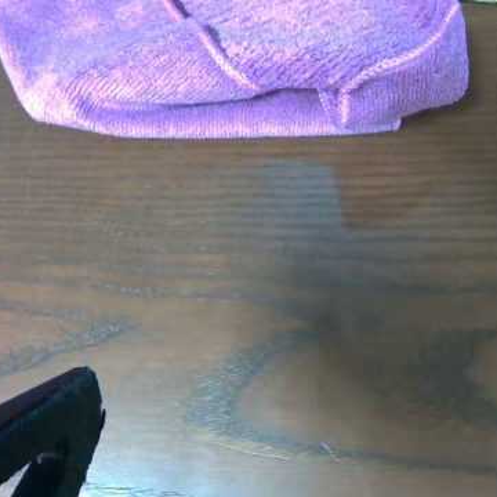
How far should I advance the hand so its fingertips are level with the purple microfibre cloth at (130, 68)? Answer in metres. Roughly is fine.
around 0.13 metres
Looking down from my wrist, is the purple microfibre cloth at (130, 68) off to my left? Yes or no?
yes
